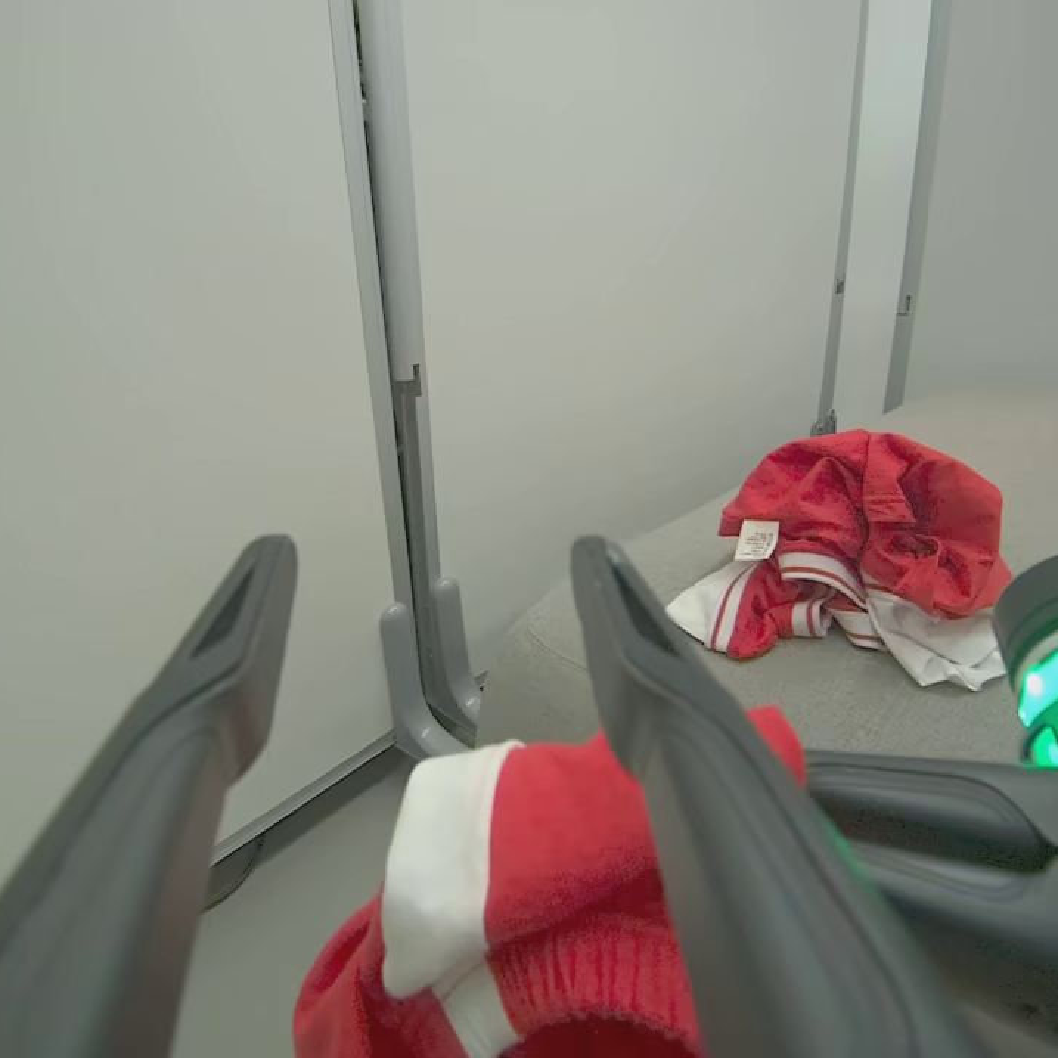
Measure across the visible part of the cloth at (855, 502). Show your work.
True size: about 12.7 cm
Edges: (837, 627), (866, 432)
Size in pixels = sqrt((866 - 837)^2 + (627 - 432)^2) = 197 px
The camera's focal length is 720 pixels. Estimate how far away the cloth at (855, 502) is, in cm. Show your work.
Distance = focal length * true size / size in pixels = 720 * 12.7 / 197 = 46.4 cm
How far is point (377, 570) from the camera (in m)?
0.784
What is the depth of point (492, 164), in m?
0.756
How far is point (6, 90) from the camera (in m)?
0.464
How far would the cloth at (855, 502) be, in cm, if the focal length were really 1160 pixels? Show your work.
Distance = focal length * true size / size in pixels = 1160 * 12.7 / 197 = 74.8 cm
